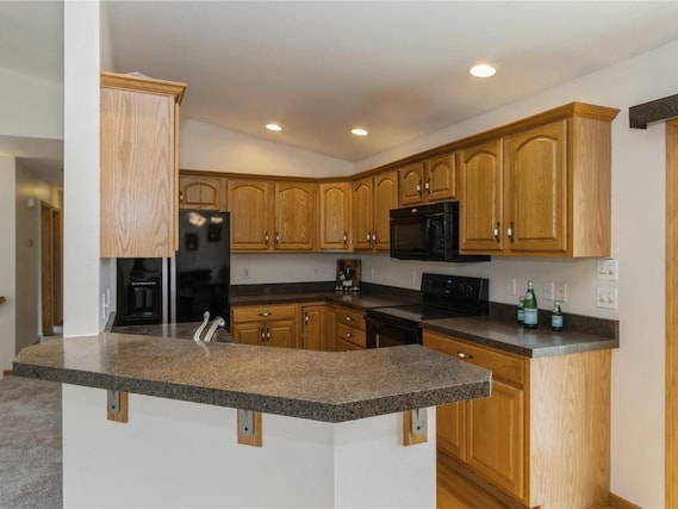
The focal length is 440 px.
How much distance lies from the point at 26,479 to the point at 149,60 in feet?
9.07

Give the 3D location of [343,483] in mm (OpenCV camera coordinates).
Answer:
(12, 618, 1187)

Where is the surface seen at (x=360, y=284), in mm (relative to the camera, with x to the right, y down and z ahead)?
(240, 336, 4957)

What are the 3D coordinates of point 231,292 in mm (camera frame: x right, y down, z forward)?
(-1117, 396, 4553)

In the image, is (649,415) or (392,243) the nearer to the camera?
(649,415)

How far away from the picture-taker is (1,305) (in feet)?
14.9

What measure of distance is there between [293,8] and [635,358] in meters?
2.50

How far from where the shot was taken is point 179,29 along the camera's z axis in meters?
2.54

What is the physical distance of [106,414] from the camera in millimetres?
1480

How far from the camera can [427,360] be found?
133cm

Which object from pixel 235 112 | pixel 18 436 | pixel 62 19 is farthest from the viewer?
pixel 235 112

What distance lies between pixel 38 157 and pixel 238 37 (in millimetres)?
3235

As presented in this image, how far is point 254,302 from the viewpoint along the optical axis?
4.13 m

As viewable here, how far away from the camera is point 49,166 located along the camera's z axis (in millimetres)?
5036

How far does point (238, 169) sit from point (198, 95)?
3.50 feet

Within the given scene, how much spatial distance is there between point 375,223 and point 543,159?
6.26ft

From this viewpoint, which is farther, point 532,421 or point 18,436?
point 18,436

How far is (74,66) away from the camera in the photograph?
5.59 ft

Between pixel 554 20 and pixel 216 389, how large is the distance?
2125 millimetres

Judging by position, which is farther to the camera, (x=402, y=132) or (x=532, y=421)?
(x=402, y=132)

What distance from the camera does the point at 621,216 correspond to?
237 centimetres

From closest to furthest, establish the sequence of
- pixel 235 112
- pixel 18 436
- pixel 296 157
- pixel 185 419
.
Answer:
1. pixel 185 419
2. pixel 18 436
3. pixel 235 112
4. pixel 296 157

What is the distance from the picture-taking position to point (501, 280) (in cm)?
313
